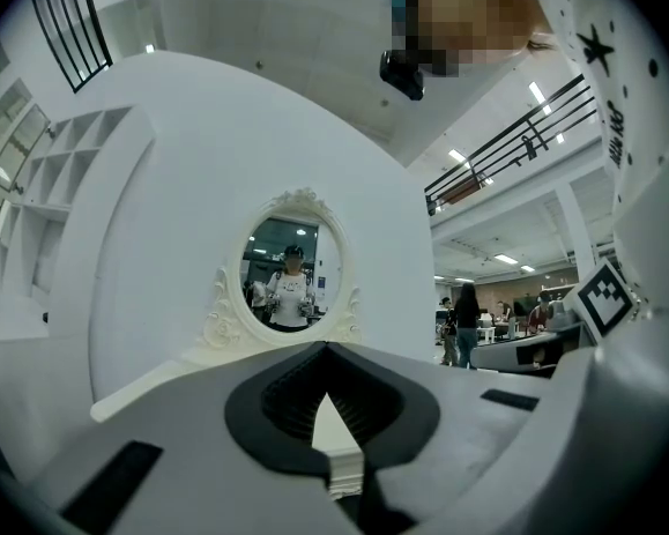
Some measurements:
What distance is the surface at (254, 257) from the camera at? Round it.
Answer:
70 centimeters
Determine whether the surface at (201, 268) or the surface at (458, 155) is closer to the camera.
Answer:
The surface at (201, 268)
At what distance from the camera does the surface at (407, 307) appear? Round it.
Answer:
94 centimeters
From the camera, how far is the surface at (198, 348)? Round it.
Answer:
53 centimeters
between the surface at (350, 272) and the surface at (473, 235) which is further from camera
Answer:
The surface at (473, 235)
What is the distance between the surface at (198, 348) and the surface at (201, 268), measured point to point? Round it.
Answer:
32 centimeters
